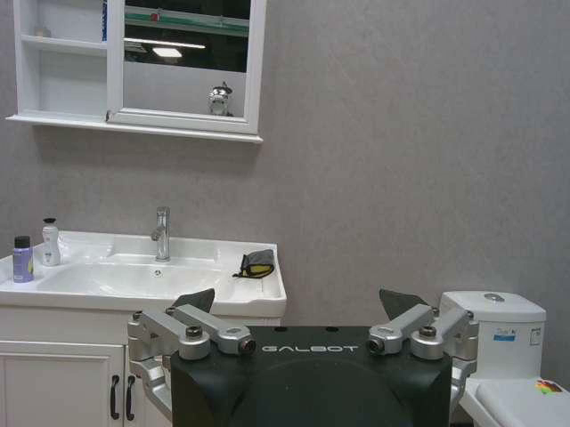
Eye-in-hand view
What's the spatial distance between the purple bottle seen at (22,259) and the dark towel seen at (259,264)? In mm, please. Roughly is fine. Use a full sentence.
The vector from the purple bottle seen at (22,259) to the dark towel seen at (259,264) has a length of 650mm.
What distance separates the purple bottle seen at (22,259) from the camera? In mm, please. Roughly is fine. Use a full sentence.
The range from the camera to the purple bottle seen at (22,259) is 906mm.
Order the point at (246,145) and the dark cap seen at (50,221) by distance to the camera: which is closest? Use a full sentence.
The point at (246,145) and the dark cap seen at (50,221) differ in depth, and the closer of them is the dark cap seen at (50,221).
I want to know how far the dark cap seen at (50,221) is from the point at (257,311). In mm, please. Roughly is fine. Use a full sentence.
The dark cap seen at (50,221) and the point at (257,311) sit about 707mm from each other.
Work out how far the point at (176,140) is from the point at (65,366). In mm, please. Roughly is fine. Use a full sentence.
A string stretched from the point at (176,140) to the point at (65,366) would measure 754mm.
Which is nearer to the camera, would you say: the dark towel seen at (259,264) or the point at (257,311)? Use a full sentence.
Between the dark towel seen at (259,264) and the point at (257,311), the one closer to the camera is the point at (257,311).
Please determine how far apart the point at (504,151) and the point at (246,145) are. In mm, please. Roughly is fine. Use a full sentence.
As the crow flies, the point at (504,151) to the point at (246,145) is 974mm.
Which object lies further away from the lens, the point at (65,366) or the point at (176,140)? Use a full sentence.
Of the point at (65,366) and the point at (176,140), the one sitting further away is the point at (176,140).
